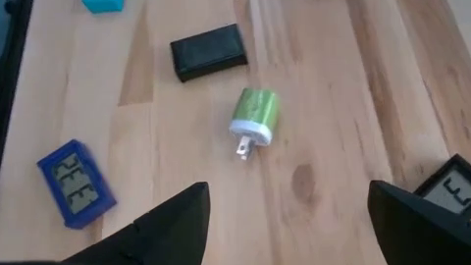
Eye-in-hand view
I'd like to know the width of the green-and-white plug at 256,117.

31 mm

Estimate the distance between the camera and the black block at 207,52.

271 mm

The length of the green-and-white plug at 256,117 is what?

53 mm

